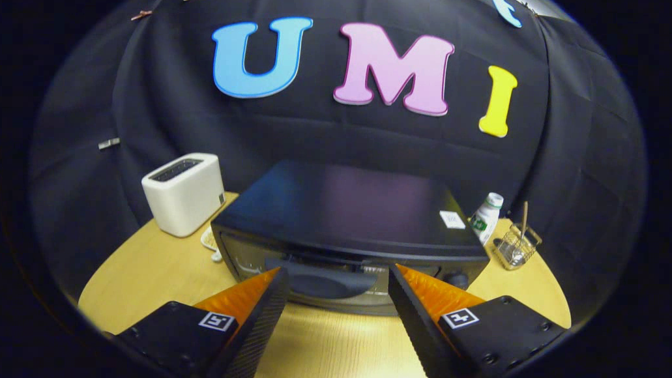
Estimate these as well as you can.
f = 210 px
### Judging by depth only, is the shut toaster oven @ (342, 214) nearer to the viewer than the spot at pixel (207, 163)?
yes

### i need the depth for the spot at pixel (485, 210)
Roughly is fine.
36 cm

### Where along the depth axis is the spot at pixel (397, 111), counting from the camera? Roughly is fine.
60 cm

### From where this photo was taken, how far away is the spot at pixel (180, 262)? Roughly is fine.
34 cm

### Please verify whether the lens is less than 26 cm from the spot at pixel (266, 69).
no

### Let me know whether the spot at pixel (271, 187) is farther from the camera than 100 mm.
yes

